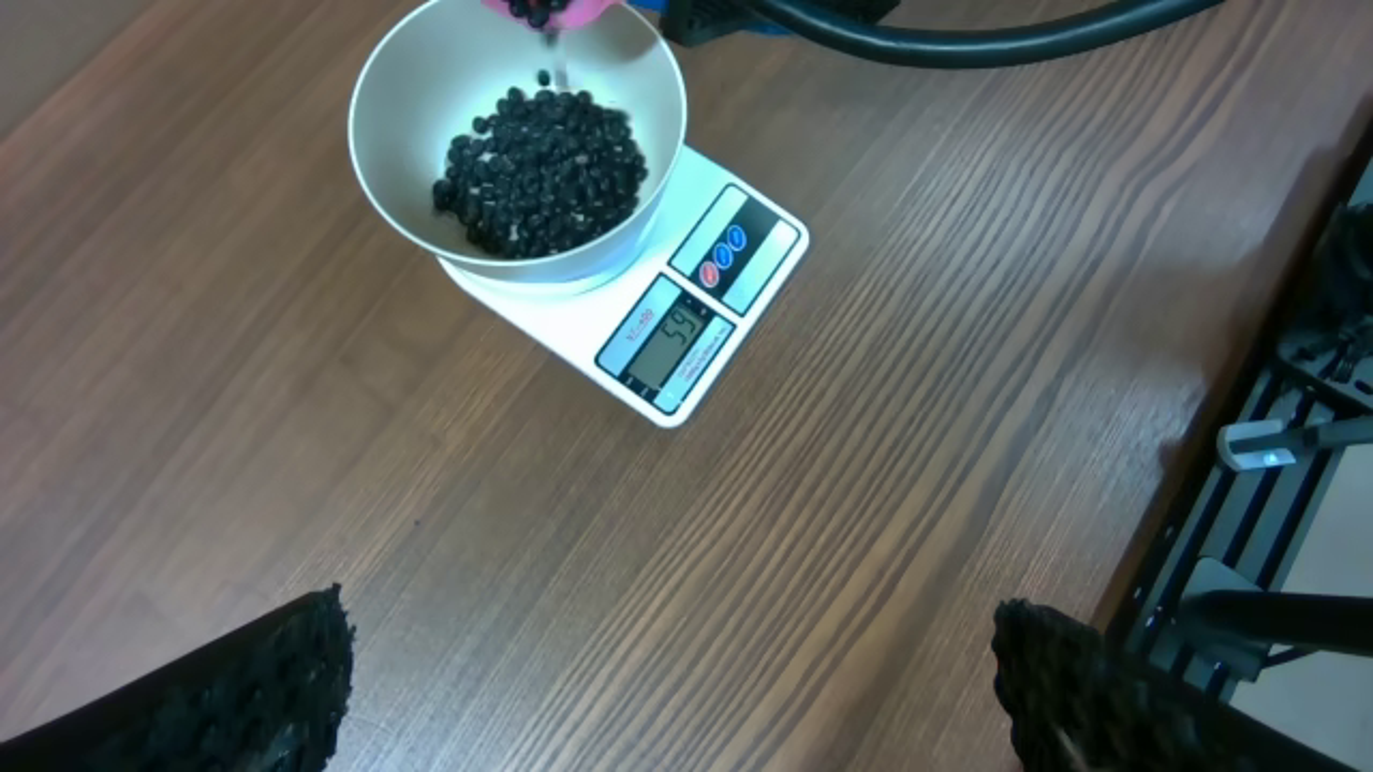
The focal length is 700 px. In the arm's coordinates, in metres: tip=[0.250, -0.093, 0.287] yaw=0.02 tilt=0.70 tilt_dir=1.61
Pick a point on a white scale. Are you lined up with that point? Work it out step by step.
White scale: at (646, 331)
Where the gripper would land, going straight down: (695, 581)
Gap right in the picture: about -0.028 m
Gap up in the picture: about 0.140 m
Picture right, in the arm's axes = (cos(yaw), sin(yaw)) = (cos(0.02), sin(0.02)) = (1.000, 0.020)
Picture up, in the arm's axes = (-sin(yaw), cos(yaw)) = (-0.020, 1.000)
Move = gap right * picture right + gap up * picture up = -0.028 * (1.000, 0.020) + 0.140 * (-0.020, 1.000) = (-0.031, 0.139) m
Target = tip + move = (0.250, -0.093) + (-0.031, 0.139) = (0.219, 0.046) m
Distance to move = sqrt((-0.031)^2 + 0.139^2) = 0.142 m
Lined up (within 0.02 m)? 0.142 >= 0.02, so no
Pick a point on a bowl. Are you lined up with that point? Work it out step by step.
Bowl: at (455, 54)
Where the gripper would land, going straight down: (695, 581)
Gap right in the picture: about -0.132 m
Gap up in the picture: about 0.281 m
Picture right, in the arm's axes = (cos(yaw), sin(yaw)) = (cos(0.02), sin(0.02)) = (1.000, 0.020)
Picture up, in the arm's axes = (-sin(yaw), cos(yaw)) = (-0.020, 1.000)
Move = gap right * picture right + gap up * picture up = -0.132 * (1.000, 0.020) + 0.281 * (-0.020, 1.000) = (-0.138, 0.278) m
Target = tip + move = (0.250, -0.093) + (-0.138, 0.278) = (0.112, 0.185) m
Distance to move = sqrt((-0.138)^2 + 0.278^2) = 0.310 m
Lined up (within 0.02 m)? 0.310 >= 0.02, so no
